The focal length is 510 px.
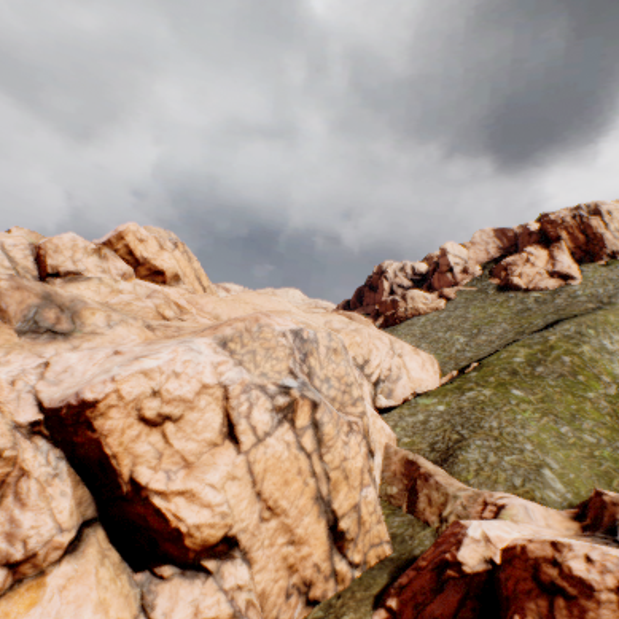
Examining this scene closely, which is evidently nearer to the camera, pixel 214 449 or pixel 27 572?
pixel 27 572

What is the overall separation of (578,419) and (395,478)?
18291 mm

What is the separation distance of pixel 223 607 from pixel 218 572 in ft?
4.74

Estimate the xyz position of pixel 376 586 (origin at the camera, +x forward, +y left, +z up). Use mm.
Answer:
(26351, -3660, -15276)

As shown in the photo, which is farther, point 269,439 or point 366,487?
point 366,487

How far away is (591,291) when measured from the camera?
79140mm

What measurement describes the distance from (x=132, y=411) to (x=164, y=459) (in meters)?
2.53

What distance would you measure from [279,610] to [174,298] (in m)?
26.5

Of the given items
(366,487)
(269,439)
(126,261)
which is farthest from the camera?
(126,261)

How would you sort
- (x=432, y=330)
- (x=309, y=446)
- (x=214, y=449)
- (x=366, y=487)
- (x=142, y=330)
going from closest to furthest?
(x=214, y=449) < (x=309, y=446) < (x=366, y=487) < (x=142, y=330) < (x=432, y=330)

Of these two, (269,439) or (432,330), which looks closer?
(269,439)

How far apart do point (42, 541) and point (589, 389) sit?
4740 centimetres

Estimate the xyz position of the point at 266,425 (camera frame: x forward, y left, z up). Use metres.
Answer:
(24.04, 2.11, -5.73)

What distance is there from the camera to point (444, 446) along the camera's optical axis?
3962 cm

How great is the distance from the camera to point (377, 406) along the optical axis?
4679 centimetres

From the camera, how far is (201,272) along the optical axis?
55.6 metres

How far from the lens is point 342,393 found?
30.4 meters

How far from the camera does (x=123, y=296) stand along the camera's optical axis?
36.7 meters

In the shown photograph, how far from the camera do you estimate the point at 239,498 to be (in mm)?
21794

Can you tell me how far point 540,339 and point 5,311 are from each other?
52.1 meters

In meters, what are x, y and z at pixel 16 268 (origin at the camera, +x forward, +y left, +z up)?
(41.86, 24.22, 3.18)

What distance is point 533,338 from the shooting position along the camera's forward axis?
58.9m

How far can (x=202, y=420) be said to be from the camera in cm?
2267
